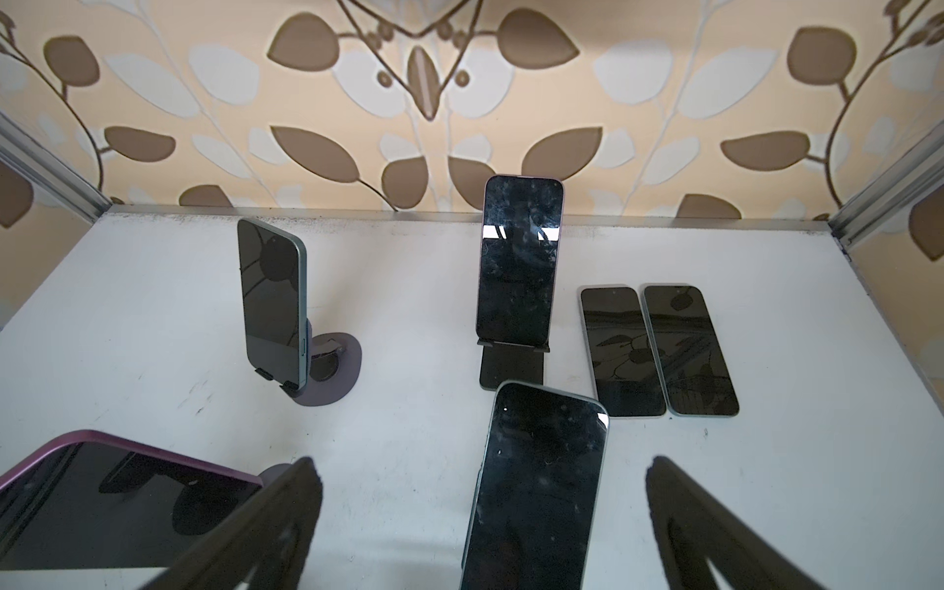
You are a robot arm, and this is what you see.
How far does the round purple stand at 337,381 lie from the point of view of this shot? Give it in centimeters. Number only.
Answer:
37.8
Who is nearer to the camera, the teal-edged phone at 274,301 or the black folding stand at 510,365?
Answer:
teal-edged phone
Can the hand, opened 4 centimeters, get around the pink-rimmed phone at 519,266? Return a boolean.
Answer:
false
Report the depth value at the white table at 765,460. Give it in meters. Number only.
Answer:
0.323
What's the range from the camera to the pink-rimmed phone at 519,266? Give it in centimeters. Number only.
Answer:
30.5
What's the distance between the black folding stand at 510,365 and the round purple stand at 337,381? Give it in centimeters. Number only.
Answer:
19.9
